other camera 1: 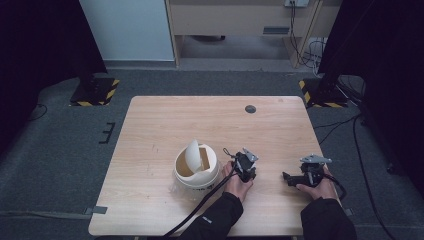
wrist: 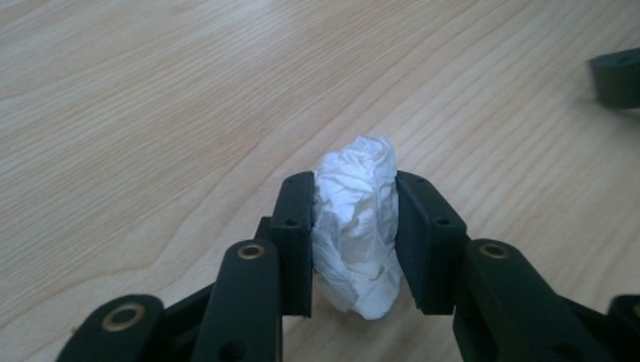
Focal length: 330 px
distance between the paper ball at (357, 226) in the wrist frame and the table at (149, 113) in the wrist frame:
0.104 m
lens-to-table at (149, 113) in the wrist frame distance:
0.137 m
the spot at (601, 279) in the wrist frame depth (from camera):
0.110 m
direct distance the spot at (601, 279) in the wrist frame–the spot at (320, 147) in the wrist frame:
0.108 m
